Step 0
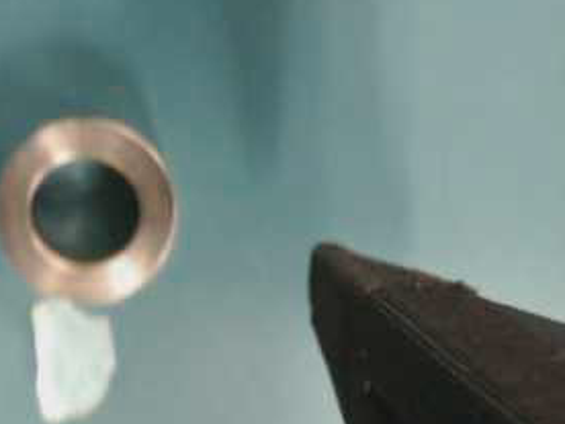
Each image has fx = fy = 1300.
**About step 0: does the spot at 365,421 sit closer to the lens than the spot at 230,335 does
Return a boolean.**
True

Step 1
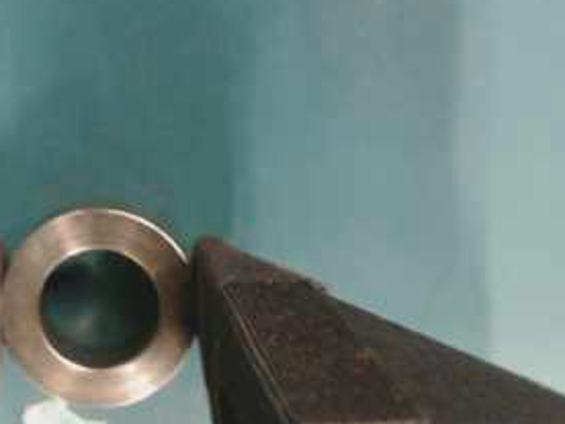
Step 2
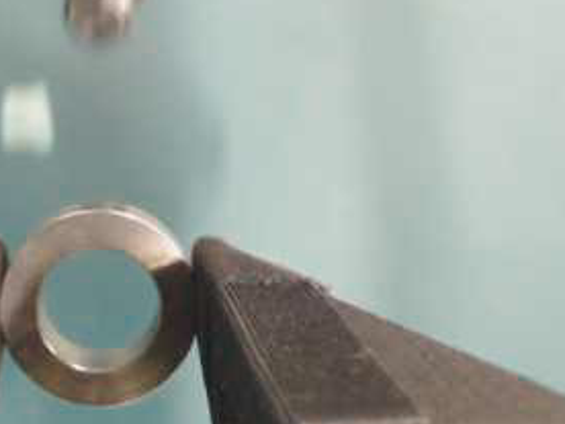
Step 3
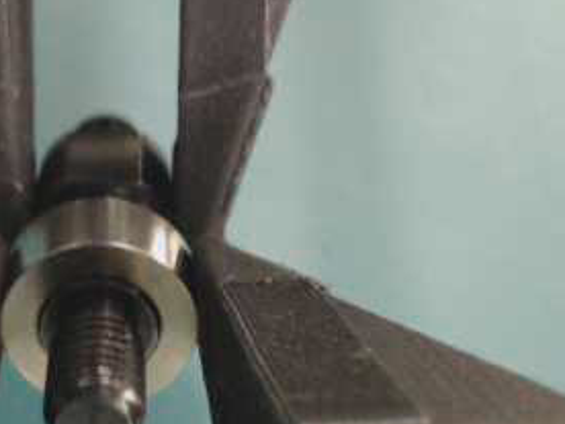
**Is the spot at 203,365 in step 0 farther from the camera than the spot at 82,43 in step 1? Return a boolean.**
True

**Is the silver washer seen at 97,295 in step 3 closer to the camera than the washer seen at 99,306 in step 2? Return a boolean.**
True

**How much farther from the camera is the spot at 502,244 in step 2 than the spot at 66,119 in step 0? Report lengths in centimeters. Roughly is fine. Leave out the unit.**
15

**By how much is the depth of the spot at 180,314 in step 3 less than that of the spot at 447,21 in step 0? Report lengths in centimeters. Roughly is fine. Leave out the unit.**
3

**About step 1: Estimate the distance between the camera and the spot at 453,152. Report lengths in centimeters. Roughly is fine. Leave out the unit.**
17

